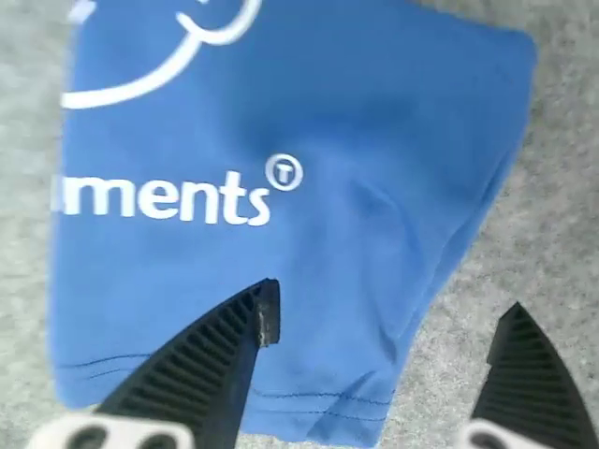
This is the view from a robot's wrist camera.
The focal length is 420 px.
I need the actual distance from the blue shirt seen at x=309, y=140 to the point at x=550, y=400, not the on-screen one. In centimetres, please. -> 9.8cm.
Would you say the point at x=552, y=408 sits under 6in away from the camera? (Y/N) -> Y.
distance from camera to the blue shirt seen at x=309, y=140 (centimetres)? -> 14.1cm.
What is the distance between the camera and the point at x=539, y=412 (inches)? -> 3.1in.
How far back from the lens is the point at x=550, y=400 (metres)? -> 0.081m.
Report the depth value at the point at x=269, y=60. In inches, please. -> 5.3in.
